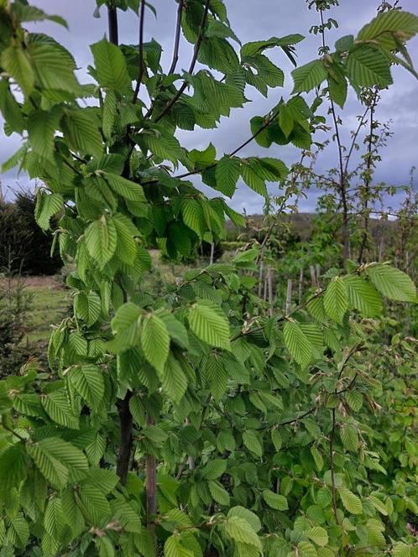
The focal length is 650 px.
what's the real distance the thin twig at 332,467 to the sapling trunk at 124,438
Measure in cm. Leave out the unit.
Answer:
45.6
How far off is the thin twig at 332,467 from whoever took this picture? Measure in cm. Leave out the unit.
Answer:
129.0
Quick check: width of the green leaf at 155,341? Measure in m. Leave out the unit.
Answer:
0.036
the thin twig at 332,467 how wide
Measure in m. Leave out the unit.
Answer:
0.007
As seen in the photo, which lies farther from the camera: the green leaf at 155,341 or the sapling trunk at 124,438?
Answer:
sapling trunk
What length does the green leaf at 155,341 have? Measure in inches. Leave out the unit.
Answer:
3.2
